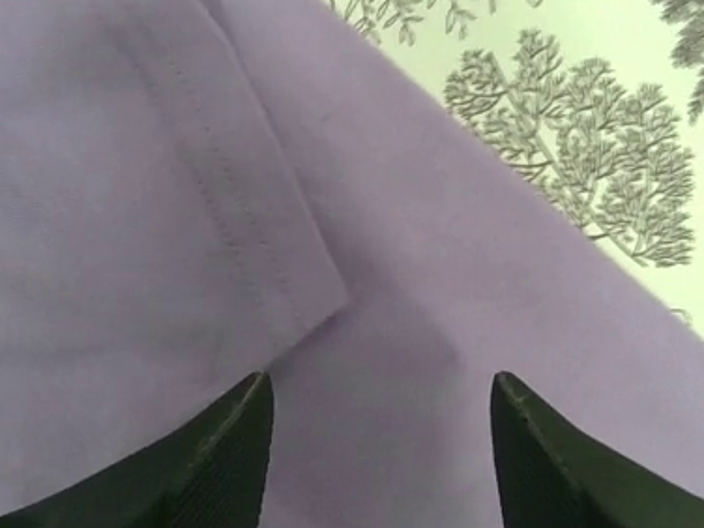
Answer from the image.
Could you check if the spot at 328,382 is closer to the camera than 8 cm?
nope
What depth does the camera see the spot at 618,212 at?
18.2 cm
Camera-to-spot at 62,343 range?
16.0 cm
